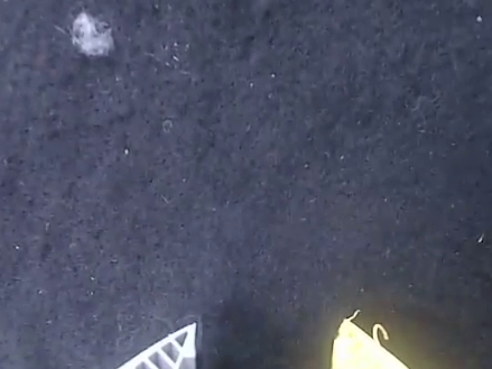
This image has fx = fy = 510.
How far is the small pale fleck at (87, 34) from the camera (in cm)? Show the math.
Physical size ≈ 1.3 cm
Opposite edges: (72, 27), (113, 47)
Apparent size = √((113 − 72)² + (47 − 27)²) = 46 px
Depth = focal length × physical size / apparent size = 510 × 1.3 / 46 = 14.4 cm
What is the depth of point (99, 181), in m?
0.14
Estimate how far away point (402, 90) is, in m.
0.14
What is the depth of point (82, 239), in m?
0.14
